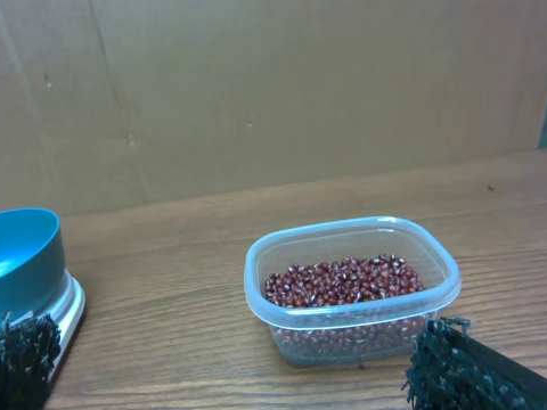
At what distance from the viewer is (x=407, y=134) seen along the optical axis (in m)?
0.625

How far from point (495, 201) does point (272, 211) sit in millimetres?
293

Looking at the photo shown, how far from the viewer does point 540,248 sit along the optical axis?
0.411 metres

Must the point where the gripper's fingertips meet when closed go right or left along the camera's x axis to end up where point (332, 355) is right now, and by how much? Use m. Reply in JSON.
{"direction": "right", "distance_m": 0.054}

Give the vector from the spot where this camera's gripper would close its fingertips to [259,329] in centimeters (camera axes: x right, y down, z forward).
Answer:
(-0.5, 8.2, 25.1)

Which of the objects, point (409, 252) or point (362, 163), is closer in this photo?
point (409, 252)

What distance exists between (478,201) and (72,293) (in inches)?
20.08

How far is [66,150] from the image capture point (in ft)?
1.901

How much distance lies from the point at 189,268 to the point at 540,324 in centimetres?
34.2

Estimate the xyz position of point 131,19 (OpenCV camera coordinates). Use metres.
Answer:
(-0.202, -0.263, 0.506)

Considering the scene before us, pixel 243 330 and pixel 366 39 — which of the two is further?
pixel 366 39

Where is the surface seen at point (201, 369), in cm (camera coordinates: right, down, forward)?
(-6.2, 14.0, 31.0)

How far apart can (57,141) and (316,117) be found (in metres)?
0.421

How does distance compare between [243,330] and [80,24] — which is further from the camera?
[80,24]

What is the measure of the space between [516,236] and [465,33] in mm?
314

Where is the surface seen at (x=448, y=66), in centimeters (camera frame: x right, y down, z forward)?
(26.3, -20.9, 58.2)

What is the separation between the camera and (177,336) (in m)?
0.347

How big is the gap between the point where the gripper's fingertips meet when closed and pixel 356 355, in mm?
225

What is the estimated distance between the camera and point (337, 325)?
0.256 metres

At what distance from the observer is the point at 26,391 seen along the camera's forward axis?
0.078 m

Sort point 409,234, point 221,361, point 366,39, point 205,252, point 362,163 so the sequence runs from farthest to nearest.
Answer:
point 362,163 > point 366,39 > point 205,252 > point 409,234 > point 221,361

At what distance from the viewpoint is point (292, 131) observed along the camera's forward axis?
602 mm

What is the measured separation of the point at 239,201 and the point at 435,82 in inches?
13.95

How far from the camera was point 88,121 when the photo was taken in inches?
22.10

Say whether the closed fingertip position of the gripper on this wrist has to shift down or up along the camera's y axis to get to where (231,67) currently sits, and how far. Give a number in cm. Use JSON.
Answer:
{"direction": "up", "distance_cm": 24.0}

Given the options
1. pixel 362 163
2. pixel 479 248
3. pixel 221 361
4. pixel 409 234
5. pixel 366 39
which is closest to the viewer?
pixel 221 361

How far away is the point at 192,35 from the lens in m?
0.524
